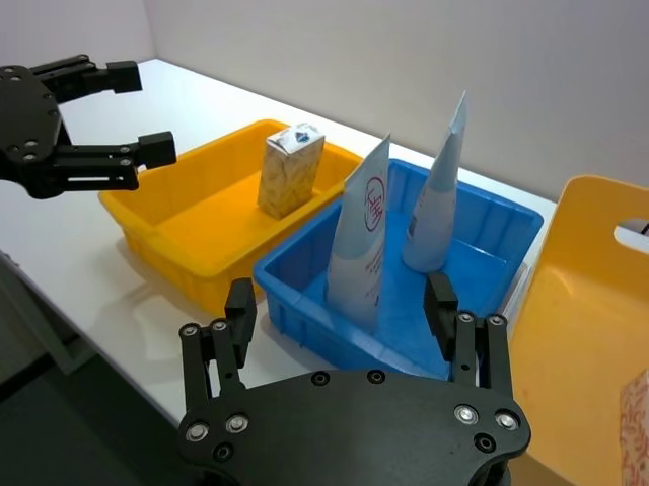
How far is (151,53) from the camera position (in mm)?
840

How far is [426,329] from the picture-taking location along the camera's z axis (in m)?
0.36

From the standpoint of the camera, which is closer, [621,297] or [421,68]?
[621,297]

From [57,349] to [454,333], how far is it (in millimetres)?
1167

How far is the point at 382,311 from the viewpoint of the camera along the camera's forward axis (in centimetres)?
37.5

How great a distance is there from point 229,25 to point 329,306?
58.3 cm

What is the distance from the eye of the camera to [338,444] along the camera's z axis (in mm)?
101

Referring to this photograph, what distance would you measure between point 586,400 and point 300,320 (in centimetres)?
23.5

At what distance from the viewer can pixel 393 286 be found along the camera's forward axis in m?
0.40

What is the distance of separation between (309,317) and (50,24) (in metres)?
0.74

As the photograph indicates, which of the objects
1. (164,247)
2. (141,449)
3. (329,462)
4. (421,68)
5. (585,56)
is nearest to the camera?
(329,462)

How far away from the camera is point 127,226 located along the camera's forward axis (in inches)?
14.08

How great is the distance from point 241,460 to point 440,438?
0.05 m

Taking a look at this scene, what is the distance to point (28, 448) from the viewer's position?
3.019 feet

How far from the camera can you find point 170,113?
0.66m

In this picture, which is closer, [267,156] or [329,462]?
[329,462]

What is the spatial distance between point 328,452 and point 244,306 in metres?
0.07

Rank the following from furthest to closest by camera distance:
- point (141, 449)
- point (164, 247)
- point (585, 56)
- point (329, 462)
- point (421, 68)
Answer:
1. point (141, 449)
2. point (421, 68)
3. point (585, 56)
4. point (164, 247)
5. point (329, 462)

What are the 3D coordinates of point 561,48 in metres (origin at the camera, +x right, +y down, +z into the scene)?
(0.244, -0.201, 0.409)

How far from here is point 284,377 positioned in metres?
0.32

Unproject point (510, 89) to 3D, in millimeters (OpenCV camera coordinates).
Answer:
(216, -178, 463)

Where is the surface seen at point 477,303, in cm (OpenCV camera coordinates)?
(14.4, 6.0, 38.1)

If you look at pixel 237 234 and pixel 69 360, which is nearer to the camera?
pixel 237 234
